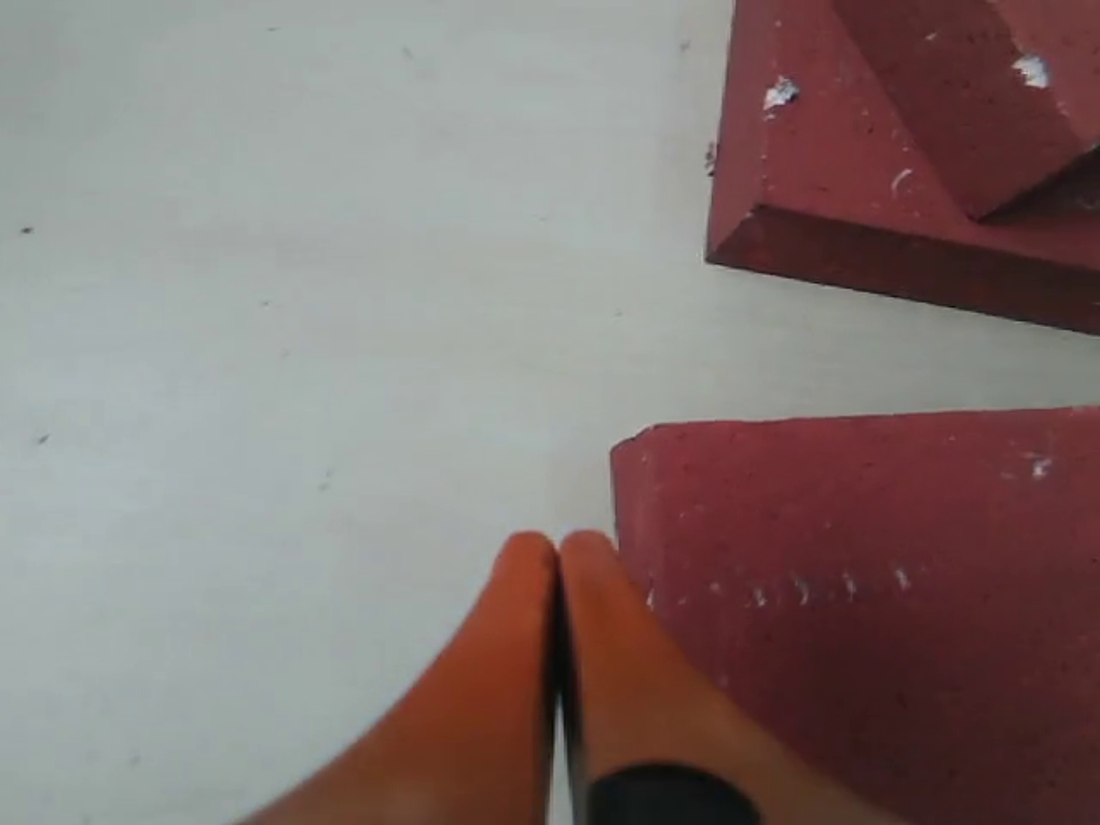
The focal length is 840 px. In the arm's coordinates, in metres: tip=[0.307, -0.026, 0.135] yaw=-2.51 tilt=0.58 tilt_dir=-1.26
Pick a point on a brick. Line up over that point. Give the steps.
Brick: at (880, 583)
Going straight down, the gripper lands at: (457, 562)
Gap right in the image: about 0.109 m
Gap up in the image: about -0.004 m
Image right, in the arm's axes = (cos(yaw), sin(yaw)) = (cos(-2.51), sin(-2.51)) = (-0.807, -0.590)
Image up, in the arm's axes = (-sin(yaw), cos(yaw)) = (0.590, -0.807)
Move = gap right * image right + gap up * image up = 0.109 * (-0.807, -0.590) + (-0.004) * (0.590, -0.807) = (-0.090, -0.061) m
Goal = tip + move = (0.307, -0.026) + (-0.090, -0.061) = (0.217, -0.087) m
Length of the move = sqrt((-0.090)^2 + (-0.061)^2) = 0.109 m
Lined up to begin with (within 0.02 m)? 0.109 >= 0.02, so no
